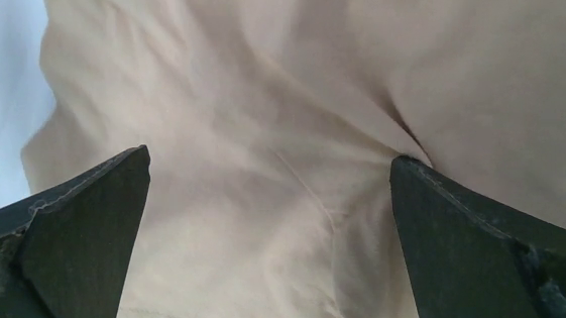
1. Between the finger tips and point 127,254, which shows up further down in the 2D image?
Point 127,254.
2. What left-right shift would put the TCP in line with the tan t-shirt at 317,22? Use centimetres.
1.8 centimetres right.
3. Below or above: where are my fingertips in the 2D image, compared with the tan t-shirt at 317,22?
Below.
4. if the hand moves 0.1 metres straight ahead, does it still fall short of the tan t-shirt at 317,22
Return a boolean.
false
